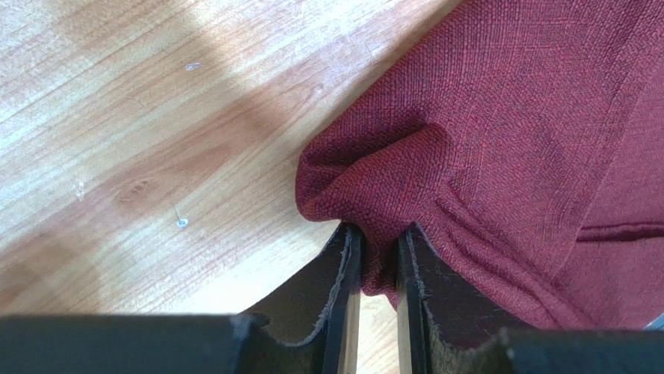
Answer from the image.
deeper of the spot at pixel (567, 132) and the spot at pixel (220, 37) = spot at pixel (567, 132)
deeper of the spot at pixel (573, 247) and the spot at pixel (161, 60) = spot at pixel (573, 247)
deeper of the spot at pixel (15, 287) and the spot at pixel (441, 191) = spot at pixel (441, 191)
